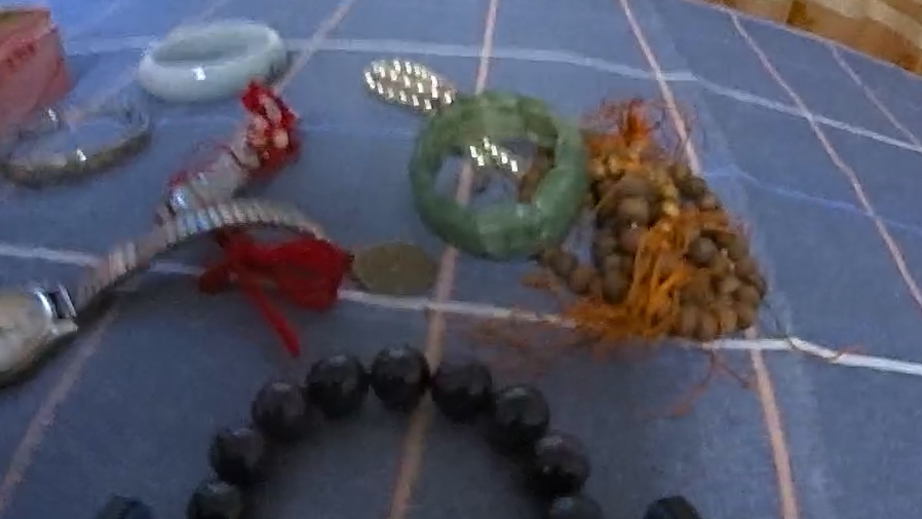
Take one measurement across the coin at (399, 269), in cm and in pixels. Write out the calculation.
Actual size ≈ 2.4 cm
Opposite edges: (353, 269), (437, 269)
Size in the image = 437 - 353 = 84 px
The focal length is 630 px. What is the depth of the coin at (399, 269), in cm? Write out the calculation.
Distance = focal length · actual size / size in the image = 630 · 2.4 / 84 = 18.0 cm
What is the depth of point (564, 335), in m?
0.158
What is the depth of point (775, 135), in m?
0.248
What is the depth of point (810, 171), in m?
0.227
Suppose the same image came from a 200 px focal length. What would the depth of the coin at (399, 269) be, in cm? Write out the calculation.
Distance = focal length · actual size / size in the image = 200 · 2.4 / 84 = 5.7 cm
